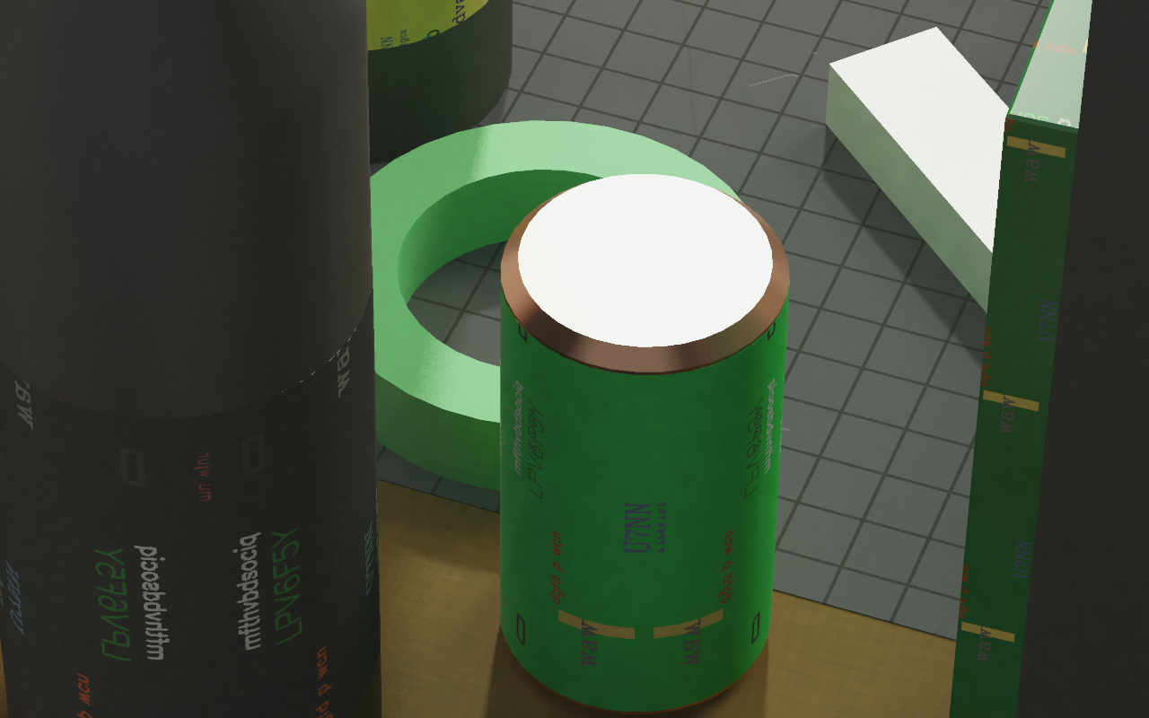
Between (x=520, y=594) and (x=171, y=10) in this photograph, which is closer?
(x=171, y=10)

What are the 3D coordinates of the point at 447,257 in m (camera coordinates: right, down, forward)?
(-0.033, -0.027, 1.332)

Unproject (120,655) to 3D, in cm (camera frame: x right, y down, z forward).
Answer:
(-10.0, 6.6, 112.4)

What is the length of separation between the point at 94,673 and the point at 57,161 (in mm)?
153

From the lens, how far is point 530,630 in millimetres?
1211

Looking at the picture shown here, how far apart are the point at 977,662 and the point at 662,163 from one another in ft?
0.72

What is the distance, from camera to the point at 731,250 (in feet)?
3.80

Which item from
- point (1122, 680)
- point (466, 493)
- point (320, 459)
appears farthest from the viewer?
point (466, 493)

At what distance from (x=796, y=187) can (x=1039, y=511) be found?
42.1 cm

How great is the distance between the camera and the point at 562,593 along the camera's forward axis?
1.19 meters

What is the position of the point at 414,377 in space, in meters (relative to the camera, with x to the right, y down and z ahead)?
(-0.040, 0.005, 1.268)

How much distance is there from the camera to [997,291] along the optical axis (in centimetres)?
107.5

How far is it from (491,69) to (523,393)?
0.22 meters

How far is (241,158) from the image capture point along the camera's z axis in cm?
102.6

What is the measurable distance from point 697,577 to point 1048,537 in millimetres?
246

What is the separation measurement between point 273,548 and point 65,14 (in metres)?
0.15

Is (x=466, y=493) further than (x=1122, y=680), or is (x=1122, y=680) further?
(x=466, y=493)

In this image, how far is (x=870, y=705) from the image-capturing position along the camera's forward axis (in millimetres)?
1223

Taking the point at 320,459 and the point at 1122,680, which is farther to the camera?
the point at 320,459

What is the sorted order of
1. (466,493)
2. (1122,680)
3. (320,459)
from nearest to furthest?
(1122,680) → (320,459) → (466,493)

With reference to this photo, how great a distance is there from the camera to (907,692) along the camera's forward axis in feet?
4.02

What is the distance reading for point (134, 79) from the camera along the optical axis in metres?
1.01

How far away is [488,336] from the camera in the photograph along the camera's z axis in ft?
4.31
